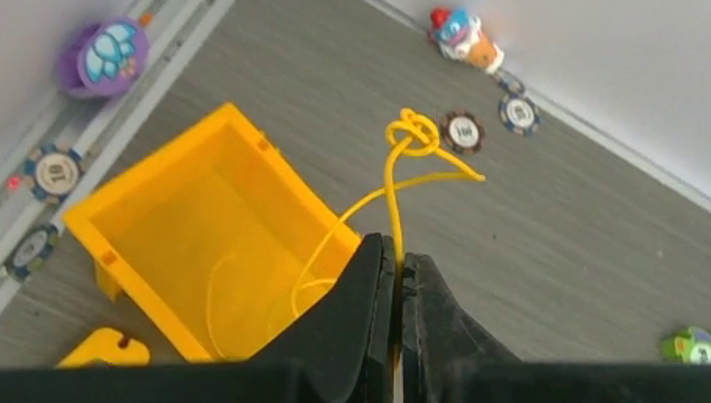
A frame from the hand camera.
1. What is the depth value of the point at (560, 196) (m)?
0.572 m or so.
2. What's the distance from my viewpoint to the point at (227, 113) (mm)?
That's 422 mm.
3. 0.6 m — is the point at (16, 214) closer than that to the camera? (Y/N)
Y
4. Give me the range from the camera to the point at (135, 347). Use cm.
It's 42.1 cm away.
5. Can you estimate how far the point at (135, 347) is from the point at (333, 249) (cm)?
approx 13.3 cm
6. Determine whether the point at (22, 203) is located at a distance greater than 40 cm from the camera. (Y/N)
Y
